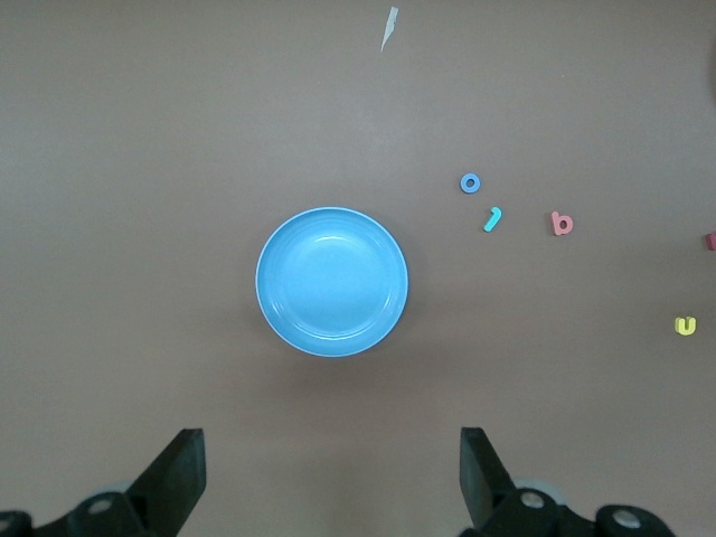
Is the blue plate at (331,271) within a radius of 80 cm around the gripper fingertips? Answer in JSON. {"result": true}
